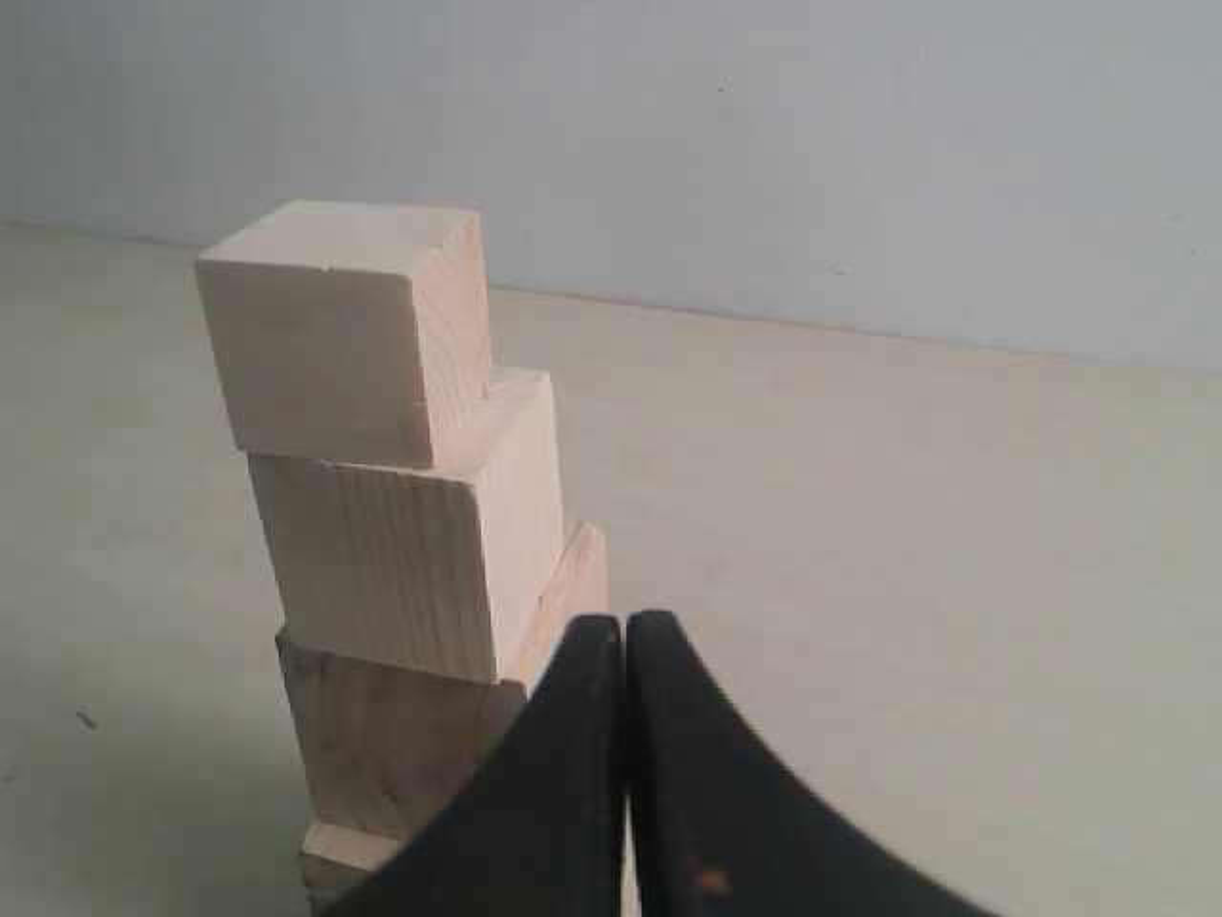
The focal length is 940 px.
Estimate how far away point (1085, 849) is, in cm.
31.8
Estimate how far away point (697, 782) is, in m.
0.08
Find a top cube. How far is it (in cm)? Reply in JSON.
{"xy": [346, 310], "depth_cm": 16.1}
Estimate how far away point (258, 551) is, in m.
0.47
